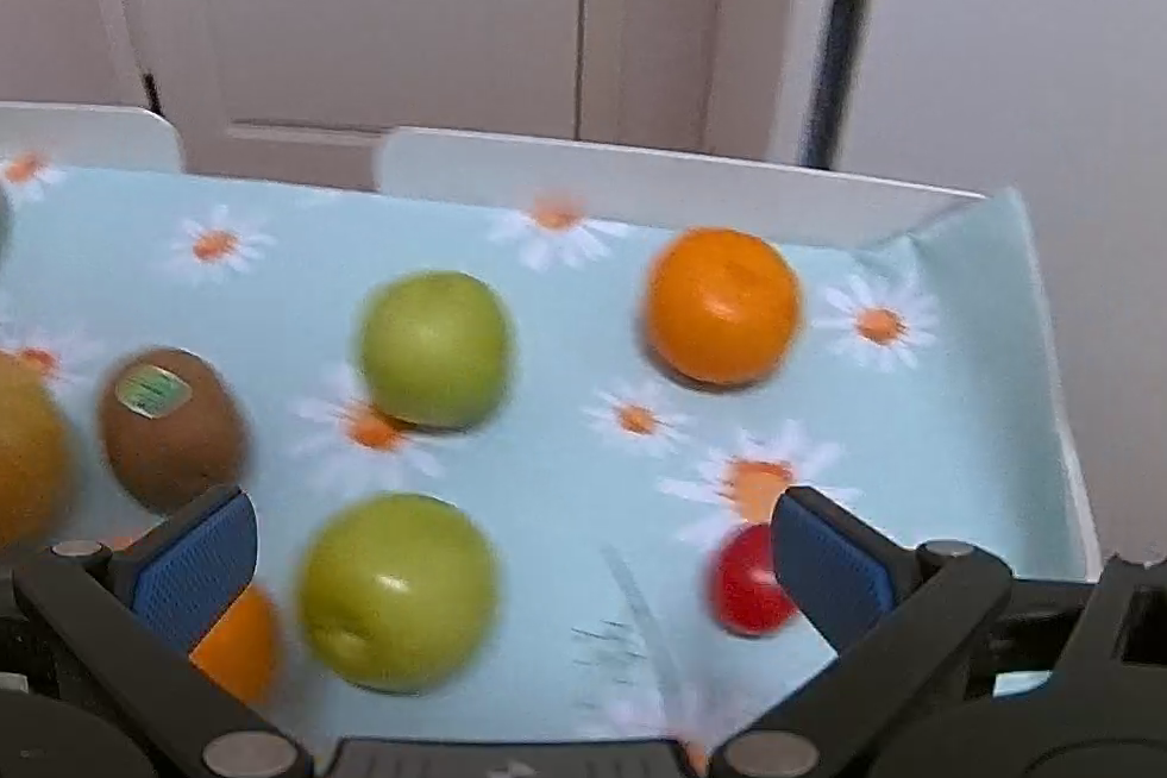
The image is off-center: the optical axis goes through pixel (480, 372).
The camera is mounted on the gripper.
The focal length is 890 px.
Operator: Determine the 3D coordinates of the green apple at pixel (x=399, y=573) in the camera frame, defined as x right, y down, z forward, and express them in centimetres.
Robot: (-2.7, 7.0, 21.0)
